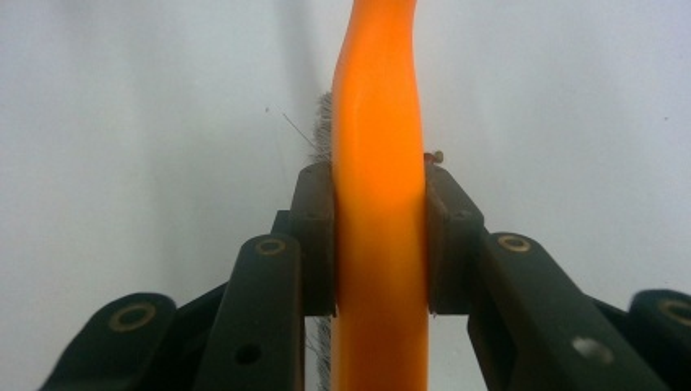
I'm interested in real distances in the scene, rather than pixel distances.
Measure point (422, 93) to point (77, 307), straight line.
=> 7.5 in
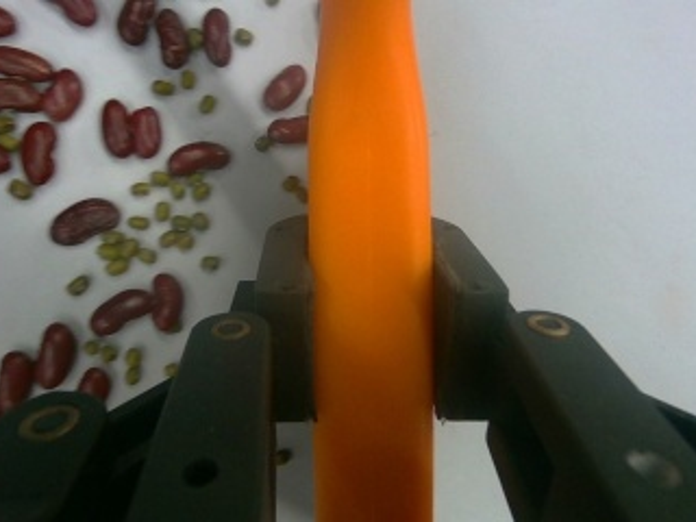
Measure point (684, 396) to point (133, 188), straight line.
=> 8.7 in
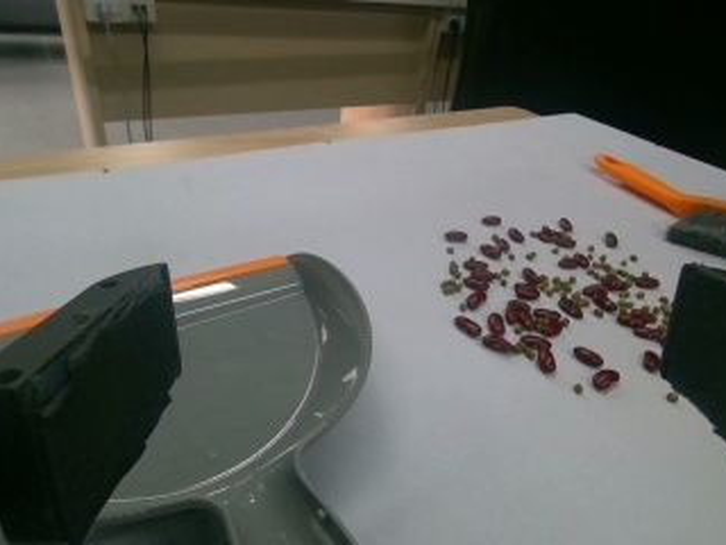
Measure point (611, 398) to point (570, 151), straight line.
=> 15.1 in
